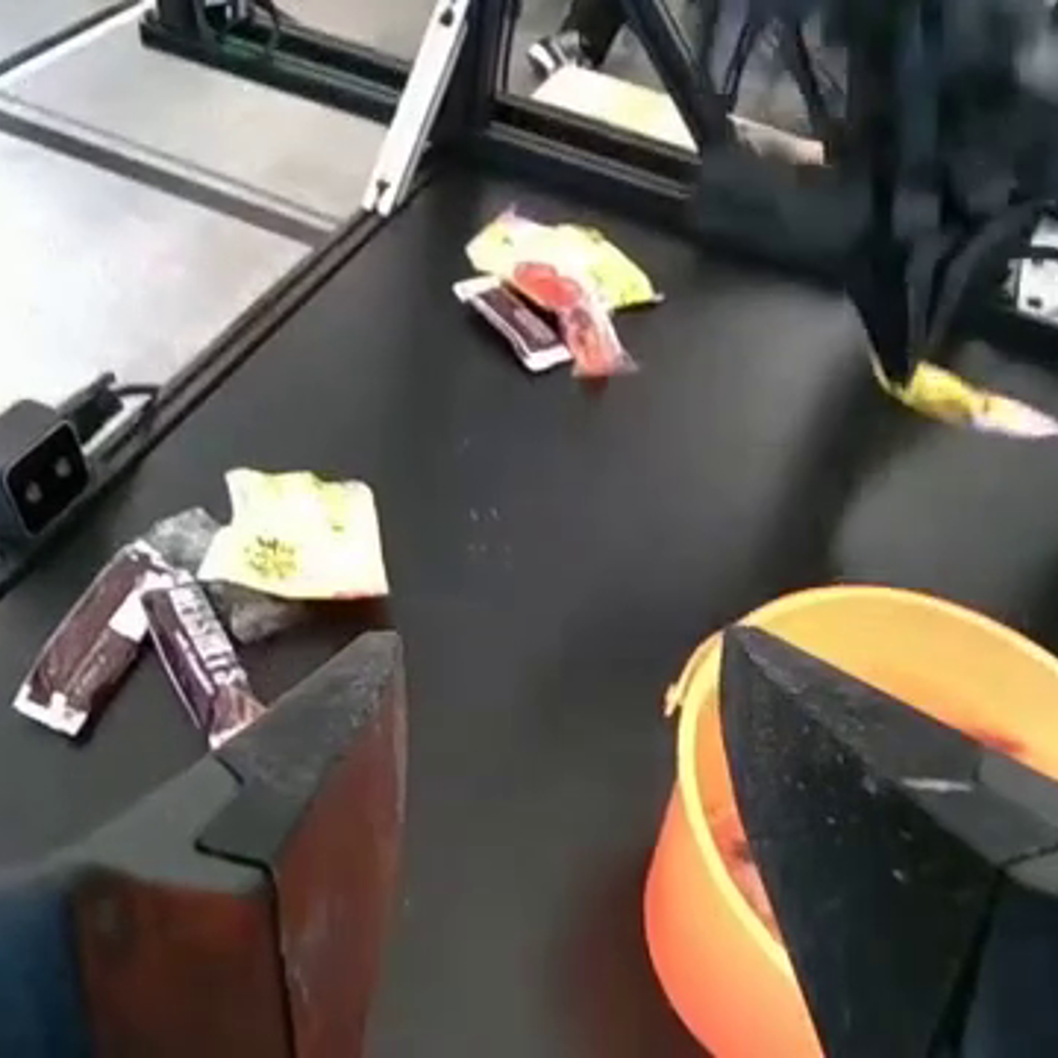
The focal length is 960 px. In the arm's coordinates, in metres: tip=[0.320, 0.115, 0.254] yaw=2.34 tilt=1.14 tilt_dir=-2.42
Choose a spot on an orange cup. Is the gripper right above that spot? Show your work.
Orange cup: at (900, 636)
Where the gripper would land: below the image
Gap right in the image: about 0.150 m
Gap up in the image: about 0.132 m
Image right, in the arm's axes = (cos(yaw), sin(yaw)) = (cos(2.34), sin(2.34)) = (-0.696, 0.718)
Image up, in the arm's axes = (-sin(yaw), cos(yaw)) = (-0.718, -0.696)
Move = gap right * image right + gap up * image up = 0.150 * (-0.696, 0.718) + 0.132 * (-0.718, -0.696) = (-0.199, 0.016) m
Target = tip + move = (0.320, 0.115) + (-0.199, 0.016) = (0.121, 0.131) m
Distance to move = sqrt((-0.199)^2 + 0.016^2) = 0.200 m
Lined up (within 0.02 m)? 0.200 >= 0.02, so no
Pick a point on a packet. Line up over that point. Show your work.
Packet: at (86, 659)
Where the gripper would land: below the image
Gap right in the image: about -0.137 m
Gap up in the image: about 0.162 m
Image right, in the arm's axes = (cos(yaw), sin(yaw)) = (cos(2.34), sin(2.34)) = (-0.696, 0.718)
Image up, in the arm's axes = (-sin(yaw), cos(yaw)) = (-0.718, -0.696)
Move = gap right * image right + gap up * image up = -0.137 * (-0.696, 0.718) + 0.162 * (-0.718, -0.696) = (-0.021, -0.211) m
Target = tip + move = (0.320, 0.115) + (-0.021, -0.211) = (0.299, -0.096) m
Distance to move = sqrt((-0.021)^2 + (-0.211)^2) = 0.212 m
Lined up already (within 0.02 m)? 0.212 >= 0.02, so no
